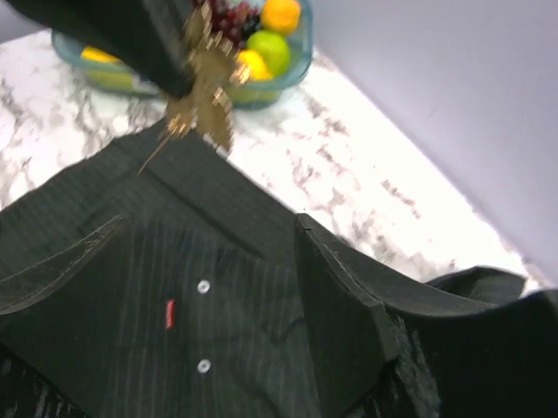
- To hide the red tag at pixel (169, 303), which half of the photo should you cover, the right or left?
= left
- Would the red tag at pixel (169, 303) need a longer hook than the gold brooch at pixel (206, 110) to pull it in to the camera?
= yes
